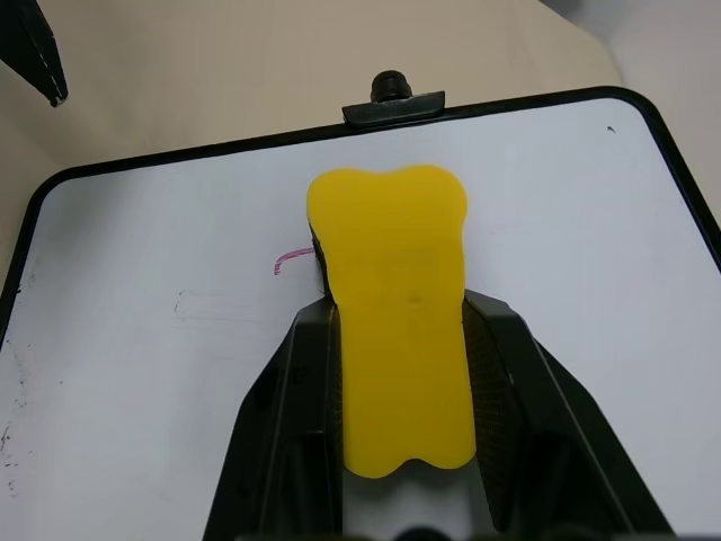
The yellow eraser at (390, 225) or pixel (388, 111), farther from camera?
Pixel (388, 111).
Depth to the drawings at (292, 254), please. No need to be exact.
Roughly 123 mm.
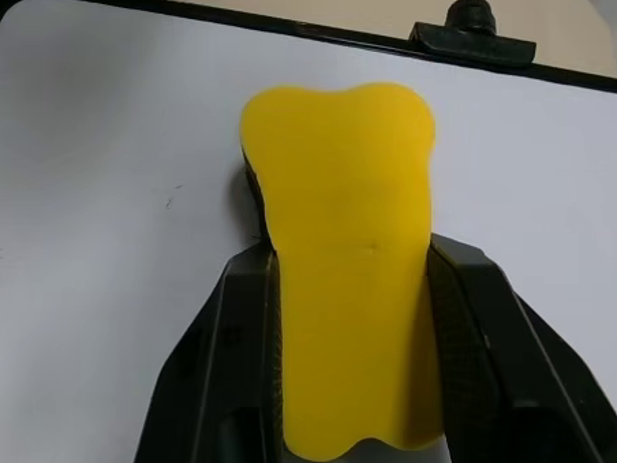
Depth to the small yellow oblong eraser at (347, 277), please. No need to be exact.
Roughly 93 mm.
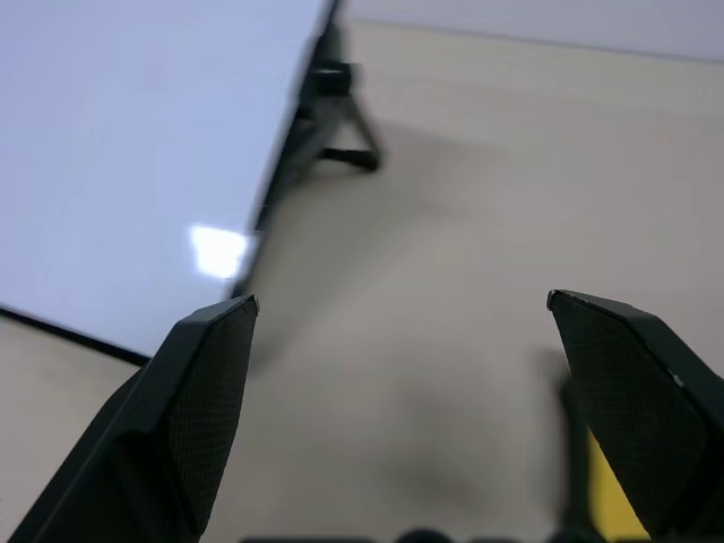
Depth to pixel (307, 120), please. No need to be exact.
Roughly 186 mm.
